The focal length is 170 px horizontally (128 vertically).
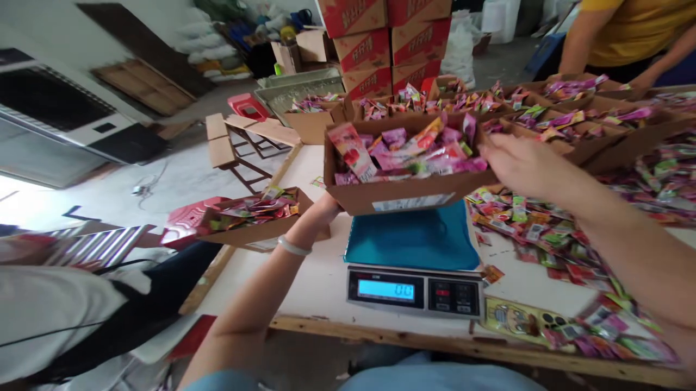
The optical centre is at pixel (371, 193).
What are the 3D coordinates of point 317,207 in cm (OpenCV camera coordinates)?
(-8.6, 2.9, 27.4)

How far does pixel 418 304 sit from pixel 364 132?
431mm

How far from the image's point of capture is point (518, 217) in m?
0.47

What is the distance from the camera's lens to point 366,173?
222 millimetres

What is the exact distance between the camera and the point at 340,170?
219 millimetres

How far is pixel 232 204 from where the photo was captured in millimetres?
433

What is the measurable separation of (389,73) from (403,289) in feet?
7.29

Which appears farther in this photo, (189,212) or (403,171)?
(189,212)

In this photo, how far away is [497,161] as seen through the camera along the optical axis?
179 mm

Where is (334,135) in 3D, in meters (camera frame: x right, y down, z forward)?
(-0.039, -0.082, 0.184)

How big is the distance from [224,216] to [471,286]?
1.878ft

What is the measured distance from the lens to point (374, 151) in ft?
0.77

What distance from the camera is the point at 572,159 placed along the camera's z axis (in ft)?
1.24

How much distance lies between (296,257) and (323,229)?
20.6 cm

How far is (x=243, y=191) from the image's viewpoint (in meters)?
1.66

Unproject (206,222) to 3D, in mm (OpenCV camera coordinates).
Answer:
(-368, 83, 384)

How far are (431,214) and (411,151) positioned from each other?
29.0 centimetres

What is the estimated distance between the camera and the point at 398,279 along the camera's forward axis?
0.35m

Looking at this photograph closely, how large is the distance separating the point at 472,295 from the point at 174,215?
1.36 meters
